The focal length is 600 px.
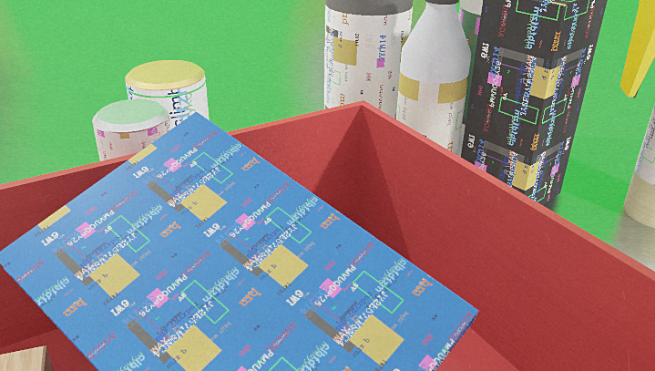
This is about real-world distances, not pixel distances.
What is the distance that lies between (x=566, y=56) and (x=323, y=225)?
0.291m

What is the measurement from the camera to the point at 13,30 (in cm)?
105.8

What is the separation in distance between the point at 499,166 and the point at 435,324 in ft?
0.980

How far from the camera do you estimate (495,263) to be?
390 mm

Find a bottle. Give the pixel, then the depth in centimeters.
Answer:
(435,69), 52.8 centimeters

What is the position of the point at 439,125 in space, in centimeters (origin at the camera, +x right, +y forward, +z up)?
(10.3, 55.5, 5.5)

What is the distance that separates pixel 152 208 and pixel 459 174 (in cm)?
19.7

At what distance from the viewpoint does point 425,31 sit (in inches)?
20.74

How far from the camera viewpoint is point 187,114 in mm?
559

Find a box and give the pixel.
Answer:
(531, 81)

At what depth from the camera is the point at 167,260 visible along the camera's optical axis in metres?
0.301

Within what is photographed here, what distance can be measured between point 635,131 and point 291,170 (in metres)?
0.471

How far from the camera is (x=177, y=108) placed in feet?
1.807

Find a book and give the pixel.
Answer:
(231, 283)

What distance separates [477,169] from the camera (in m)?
0.388

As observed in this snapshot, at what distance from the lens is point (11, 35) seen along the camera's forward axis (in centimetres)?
103.4

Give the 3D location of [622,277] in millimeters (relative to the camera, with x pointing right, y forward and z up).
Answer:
(150, 309, -47)
